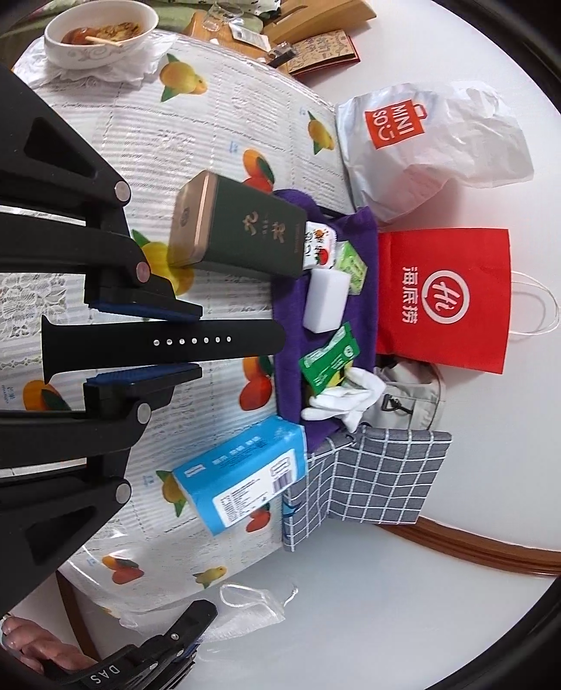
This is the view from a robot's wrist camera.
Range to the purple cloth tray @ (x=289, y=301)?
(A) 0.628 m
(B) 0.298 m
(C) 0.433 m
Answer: B
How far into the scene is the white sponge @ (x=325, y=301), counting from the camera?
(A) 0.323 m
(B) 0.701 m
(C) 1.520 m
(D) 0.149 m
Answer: A
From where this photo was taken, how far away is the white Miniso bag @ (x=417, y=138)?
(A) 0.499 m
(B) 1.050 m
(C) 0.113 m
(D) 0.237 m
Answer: D
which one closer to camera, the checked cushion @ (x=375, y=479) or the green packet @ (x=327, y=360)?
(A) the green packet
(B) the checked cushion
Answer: A
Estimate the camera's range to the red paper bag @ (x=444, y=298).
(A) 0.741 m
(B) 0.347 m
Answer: B
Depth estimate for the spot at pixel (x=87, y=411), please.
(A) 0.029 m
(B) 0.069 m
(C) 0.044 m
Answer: B
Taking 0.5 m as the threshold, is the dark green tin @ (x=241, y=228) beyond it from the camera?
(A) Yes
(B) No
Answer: B
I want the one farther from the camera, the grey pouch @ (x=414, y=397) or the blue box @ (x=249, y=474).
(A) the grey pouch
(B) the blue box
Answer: A
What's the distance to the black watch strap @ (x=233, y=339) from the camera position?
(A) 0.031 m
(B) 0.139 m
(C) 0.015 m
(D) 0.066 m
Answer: B
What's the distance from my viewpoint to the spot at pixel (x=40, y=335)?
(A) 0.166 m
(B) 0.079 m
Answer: A
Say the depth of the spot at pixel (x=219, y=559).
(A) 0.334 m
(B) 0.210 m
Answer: A
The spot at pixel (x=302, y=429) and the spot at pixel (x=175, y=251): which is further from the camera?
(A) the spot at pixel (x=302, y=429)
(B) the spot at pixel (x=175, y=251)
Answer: A
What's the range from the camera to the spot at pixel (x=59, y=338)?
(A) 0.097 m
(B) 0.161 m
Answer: A
